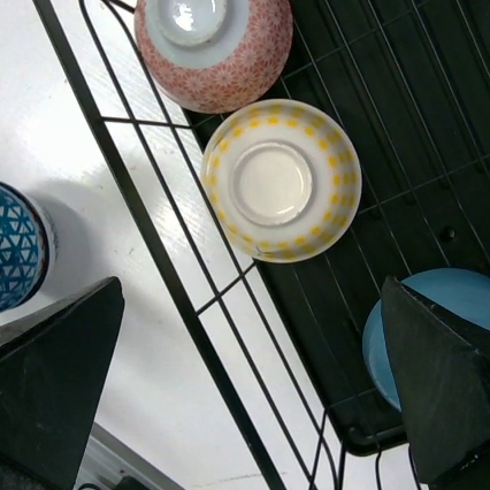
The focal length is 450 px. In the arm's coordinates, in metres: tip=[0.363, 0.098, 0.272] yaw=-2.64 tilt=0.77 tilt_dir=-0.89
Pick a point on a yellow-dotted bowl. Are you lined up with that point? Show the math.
Yellow-dotted bowl: pixel (281, 173)
Where the gripper would land if lowered vertically: (298, 233)
Gap right in the image ≈ -0.011 m
Gap up in the image ≈ 0.040 m
Image right, in the arm's axes = (cos(yaw), sin(yaw)) = (cos(-2.64), sin(-2.64)) = (-0.877, -0.481)
Image up, in the arm's axes = (-sin(yaw), cos(yaw)) = (0.481, -0.877)
Move = gap right × image right + gap up × image up = -0.011 × (-0.877, -0.481) + 0.040 × (0.481, -0.877) = (0.029, -0.030) m
New position = tip + move = (0.363, 0.098) + (0.029, -0.030) = (0.392, 0.068) m
Length of the move = √(0.029² + (-0.030)²) = 0.042 m
Lined up (within 0.02 m)? 0.042 ≥ 0.02, so no
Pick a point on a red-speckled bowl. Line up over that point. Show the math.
Red-speckled bowl: pixel (214, 17)
Where the gripper would land if lowered vertically: (298, 233)
Gap right in the image ≈ -0.052 m
Gap up in the image ≈ 0.136 m
Image right, in the arm's axes = (cos(yaw), sin(yaw)) = (cos(-2.64), sin(-2.64)) = (-0.877, -0.481)
Image up, in the arm's axes = (-sin(yaw), cos(yaw)) = (0.481, -0.877)
Move = gap right × image right + gap up × image up = -0.052 × (-0.877, -0.481) + 0.136 × (0.481, -0.877) = (0.111, -0.094) m
New position = tip + move = (0.363, 0.098) + (0.111, -0.094) = (0.474, 0.004) m
Length of the move = √(0.111² + (-0.094)²) = 0.145 m
Lined up before the move (within 0.02 m)? 0.145 ≥ 0.02, so no
